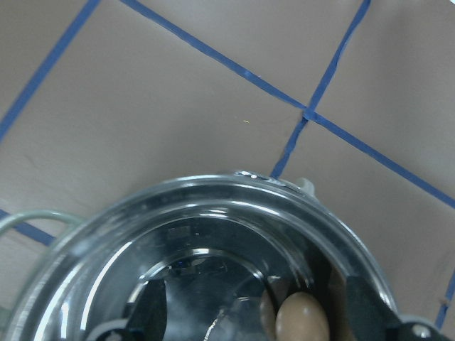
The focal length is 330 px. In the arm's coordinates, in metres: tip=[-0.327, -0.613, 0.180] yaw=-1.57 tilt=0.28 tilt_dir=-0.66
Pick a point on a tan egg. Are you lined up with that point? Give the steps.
Tan egg: at (302, 321)
Spot straight below the gripper: (218, 253)
Error right in the picture ≈ 0.062 m
Error up in the picture ≈ -0.051 m
Picture right, in the arm's axes = (cos(yaw), sin(yaw)) = (cos(-1.57), sin(-1.57)) = (0.001, -1.000)
Picture up, in the arm's axes = (-sin(yaw), cos(yaw)) = (1.000, 0.001)
Move = error right × picture right + error up × picture up = 0.062 × (0.001, -1.000) + (-0.051) × (1.000, 0.001) = (-0.051, -0.062) m
Goal = tip + move = (-0.327, -0.613) + (-0.051, -0.062) = (-0.378, -0.675) m
Distance to move = √((-0.051)² + (-0.062)²) = 0.080 m
Lined up (within 0.02 m)? 0.080 ≥ 0.02, so no
